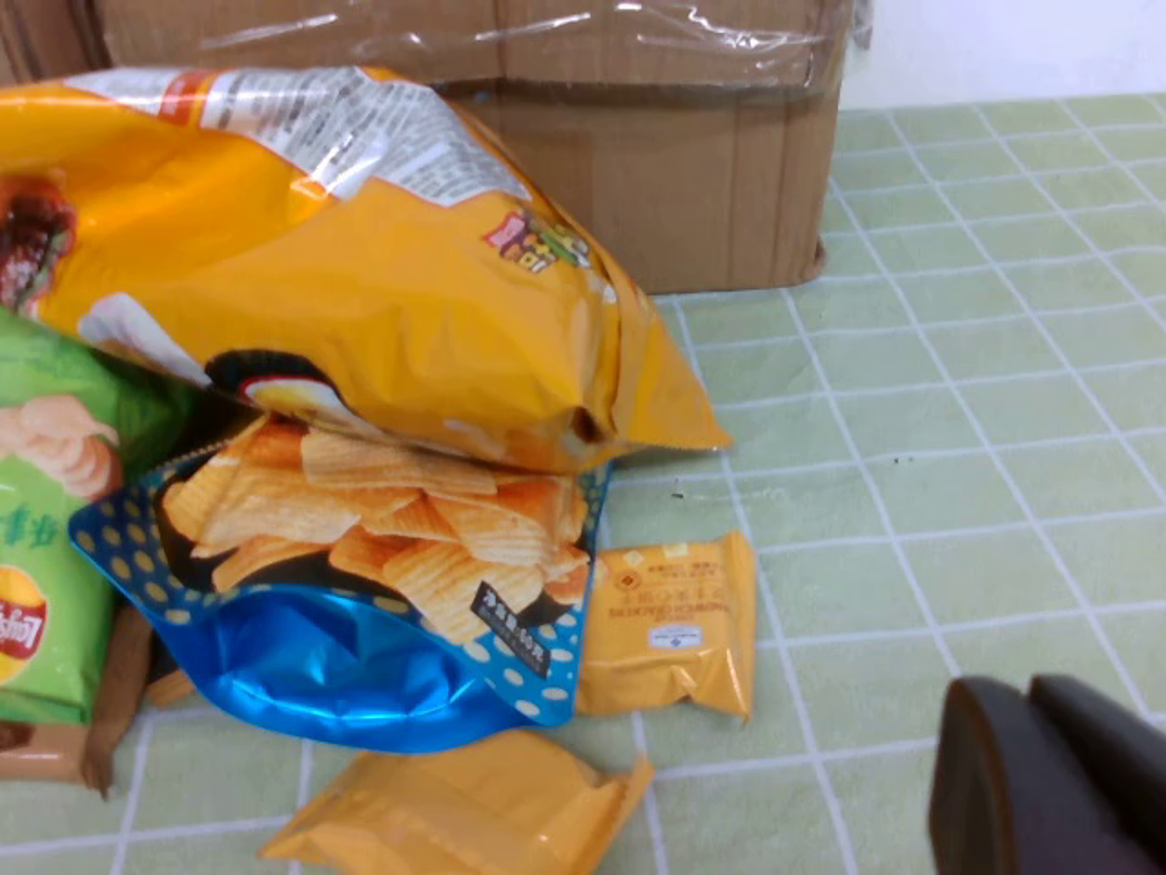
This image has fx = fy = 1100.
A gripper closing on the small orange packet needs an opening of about 48mm.
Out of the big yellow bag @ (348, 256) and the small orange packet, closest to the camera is the big yellow bag.
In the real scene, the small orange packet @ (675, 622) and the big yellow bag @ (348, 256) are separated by 134mm, point to point.
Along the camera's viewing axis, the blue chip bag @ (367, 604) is 259mm out.
